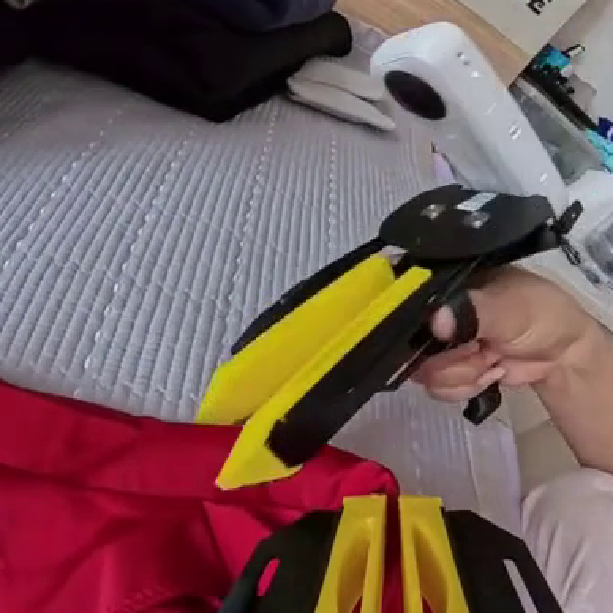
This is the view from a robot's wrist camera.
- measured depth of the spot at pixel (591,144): 76.0 cm
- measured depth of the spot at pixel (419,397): 31.9 cm
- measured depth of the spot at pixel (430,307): 15.6 cm
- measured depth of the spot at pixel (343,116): 56.4 cm
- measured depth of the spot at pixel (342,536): 9.3 cm
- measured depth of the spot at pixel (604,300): 67.2 cm
